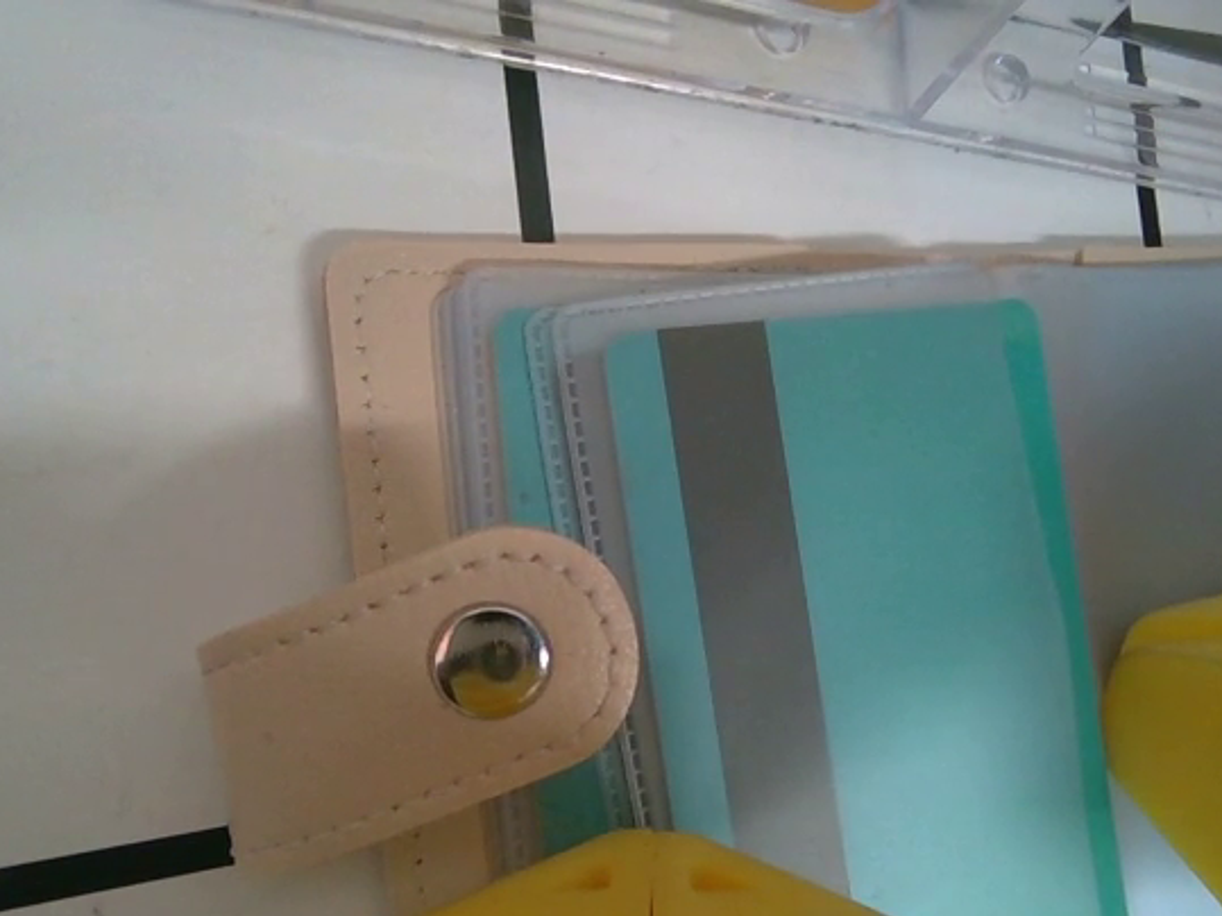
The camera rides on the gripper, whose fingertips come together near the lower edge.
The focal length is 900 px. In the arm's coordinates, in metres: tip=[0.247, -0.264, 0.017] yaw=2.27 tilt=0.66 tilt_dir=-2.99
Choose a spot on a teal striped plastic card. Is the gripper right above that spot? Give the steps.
Teal striped plastic card: at (871, 658)
Where the gripper would land: (620, 854)
Gap right in the picture: about 0.025 m
Gap up in the picture: about 0.023 m
Picture right, in the arm's axes = (cos(yaw), sin(yaw)) = (cos(2.27), sin(2.27)) = (-0.644, 0.765)
Picture up, in the arm's axes = (-sin(yaw), cos(yaw)) = (-0.765, -0.644)
Move = gap right * picture right + gap up * picture up = 0.025 * (-0.644, 0.765) + 0.023 * (-0.765, -0.644) = (-0.034, 0.004) m
Target = tip + move = (0.247, -0.264) + (-0.034, 0.004) = (0.213, -0.260) m
Length of the move = sqrt((-0.034)^2 + 0.004^2) = 0.034 m
Lined up (within 0.02 m)? 0.034 >= 0.02, so no
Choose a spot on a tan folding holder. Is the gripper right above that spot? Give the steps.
Tan folding holder: at (395, 454)
Where the gripper would land: (620, 854)
Gap right in the picture: about -0.026 m
Gap up in the picture: about 0.045 m
Picture right, in the arm's axes = (cos(yaw), sin(yaw)) = (cos(2.27), sin(2.27)) = (-0.644, 0.765)
Picture up, in the arm's axes = (-sin(yaw), cos(yaw)) = (-0.765, -0.644)
Move = gap right * picture right + gap up * picture up = -0.026 * (-0.644, 0.765) + 0.045 * (-0.765, -0.644) = (-0.018, -0.049) m
Target = tip + move = (0.247, -0.264) + (-0.018, -0.049) = (0.229, -0.313) m
Length of the move = sqrt((-0.018)^2 + (-0.049)^2) = 0.052 m
Lined up (within 0.02 m)? 0.052 >= 0.02, so no
